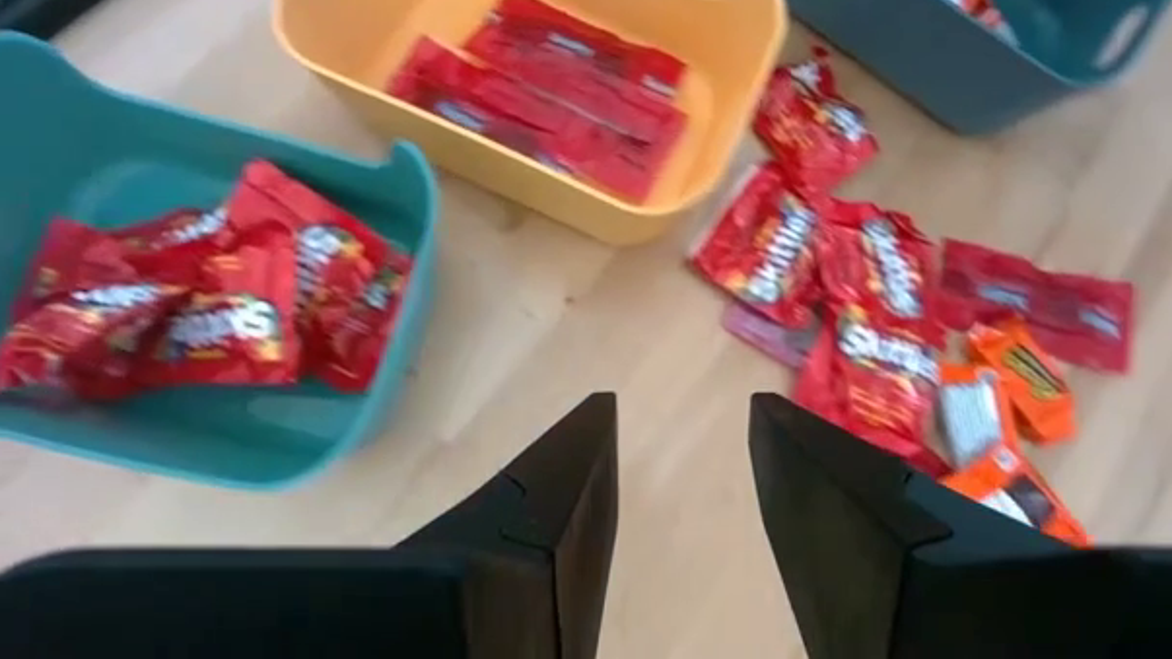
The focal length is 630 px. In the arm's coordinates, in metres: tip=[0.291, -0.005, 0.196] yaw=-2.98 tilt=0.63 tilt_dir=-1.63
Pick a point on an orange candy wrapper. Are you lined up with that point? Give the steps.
Orange candy wrapper: at (1001, 483)
Going straight down, the gripper lands at: (583, 464)
Error right in the picture ≈ 0.197 m
Error up in the picture ≈ -0.011 m
Picture right, in the arm's axes = (cos(yaw), sin(yaw)) = (cos(-2.98), sin(-2.98)) = (-0.987, -0.161)
Picture up, in the arm's axes = (-sin(yaw), cos(yaw)) = (0.161, -0.987)
Move = error right * picture right + error up * picture up = 0.197 * (-0.987, -0.161) + (-0.011) * (0.161, -0.987) = (-0.196, -0.021) m
Goal = tip + move = (0.291, -0.005) + (-0.196, -0.021) = (0.095, -0.026) m
Distance to move = sqrt((-0.196)^2 + (-0.021)^2) = 0.197 m
Lined up (within 0.02 m)? 0.197 >= 0.02, so no
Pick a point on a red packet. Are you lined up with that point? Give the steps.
Red packet: at (751, 257)
Going straight down, the gripper lands at: (583, 464)
Error right in the picture ≈ 0.086 m
Error up in the picture ≈ 0.105 m
Picture right, in the arm's axes = (cos(yaw), sin(yaw)) = (cos(-2.98), sin(-2.98)) = (-0.987, -0.161)
Picture up, in the arm's axes = (-sin(yaw), cos(yaw)) = (0.161, -0.987)
Move = error right * picture right + error up * picture up = 0.086 * (-0.987, -0.161) + 0.105 * (0.161, -0.987) = (-0.068, -0.117) m
Goal = tip + move = (0.291, -0.005) + (-0.068, -0.117) = (0.223, -0.122) m
Distance to move = sqrt((-0.068)^2 + (-0.117)^2) = 0.135 m
Lined up (within 0.02 m)? 0.135 >= 0.02, so no
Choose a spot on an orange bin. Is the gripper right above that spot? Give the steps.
Orange bin: at (350, 26)
Going straight down, the gripper lands at: (583, 464)
Error right in the picture ≈ -0.120 m
Error up in the picture ≈ 0.208 m
Picture right, in the arm's axes = (cos(yaw), sin(yaw)) = (cos(-2.98), sin(-2.98)) = (-0.987, -0.161)
Picture up, in the arm's axes = (-sin(yaw), cos(yaw)) = (0.161, -0.987)
Move = error right * picture right + error up * picture up = -0.120 * (-0.987, -0.161) + 0.208 * (0.161, -0.987) = (0.152, -0.186) m
Goal = tip + move = (0.291, -0.005) + (0.152, -0.186) = (0.443, -0.191) m
Distance to move = sqrt(0.152^2 + (-0.186)^2) = 0.240 m
Lined up (within 0.02 m)? 0.240 >= 0.02, so no
